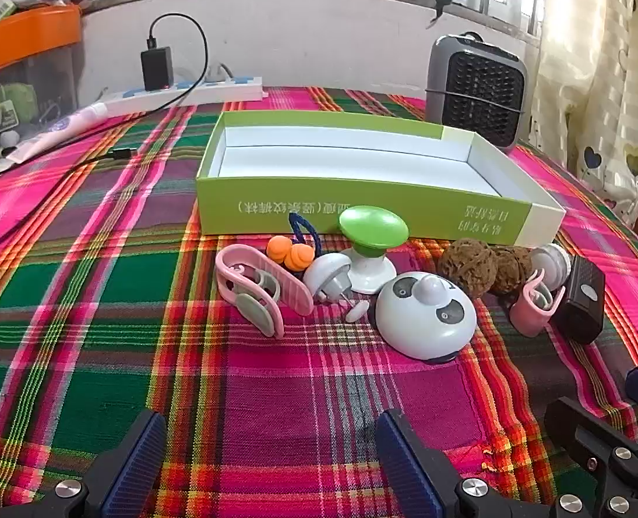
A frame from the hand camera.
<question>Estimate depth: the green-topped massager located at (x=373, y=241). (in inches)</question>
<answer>around 6.1in</answer>
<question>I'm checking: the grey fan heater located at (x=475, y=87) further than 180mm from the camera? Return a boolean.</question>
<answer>true</answer>
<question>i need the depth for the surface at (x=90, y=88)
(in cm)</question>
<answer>around 54.3cm</answer>
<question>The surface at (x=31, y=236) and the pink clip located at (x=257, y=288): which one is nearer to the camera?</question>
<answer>the pink clip located at (x=257, y=288)</answer>
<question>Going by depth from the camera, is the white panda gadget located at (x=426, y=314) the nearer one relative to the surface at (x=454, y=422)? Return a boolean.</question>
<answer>false</answer>
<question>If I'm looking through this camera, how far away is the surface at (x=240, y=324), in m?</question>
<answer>around 0.148m</answer>
